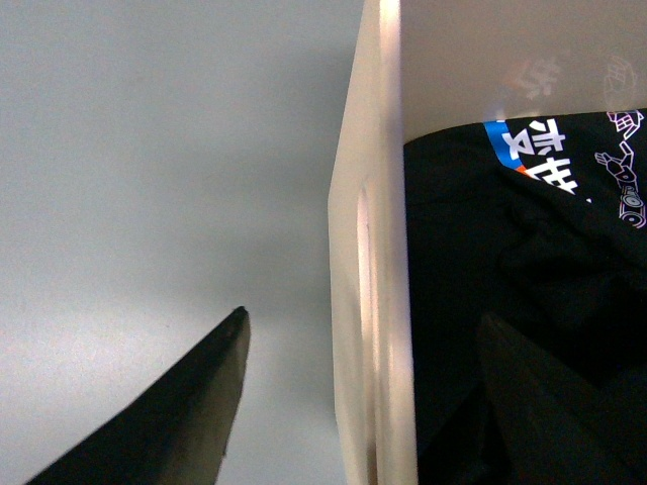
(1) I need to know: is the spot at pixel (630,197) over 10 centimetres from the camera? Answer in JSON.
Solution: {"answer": true}
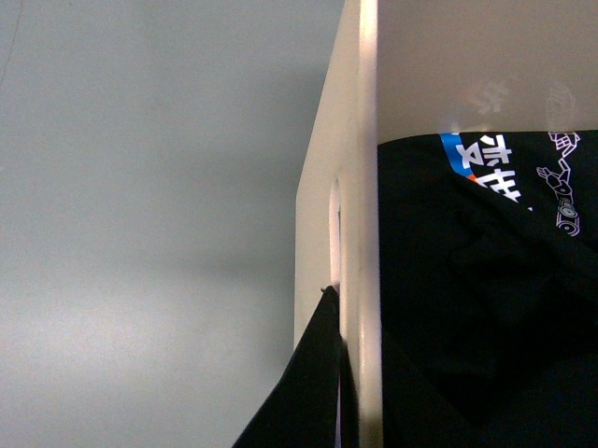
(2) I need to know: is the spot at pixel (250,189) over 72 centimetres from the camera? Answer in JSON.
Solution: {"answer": false}
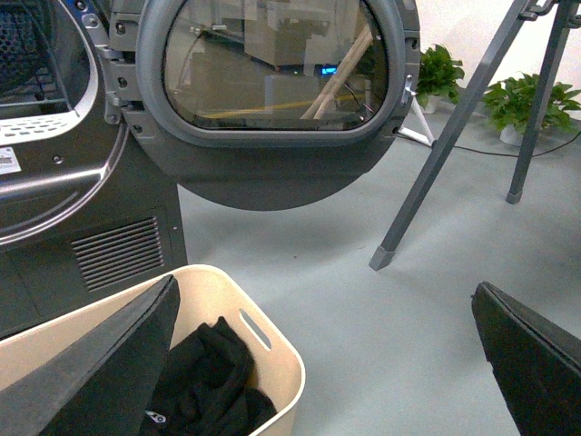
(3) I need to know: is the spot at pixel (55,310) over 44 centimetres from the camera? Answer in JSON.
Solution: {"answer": true}
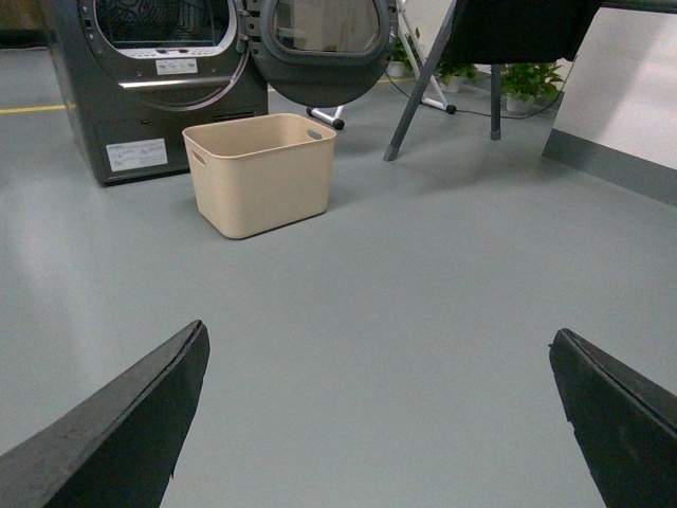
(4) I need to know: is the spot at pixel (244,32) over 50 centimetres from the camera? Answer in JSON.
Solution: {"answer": true}
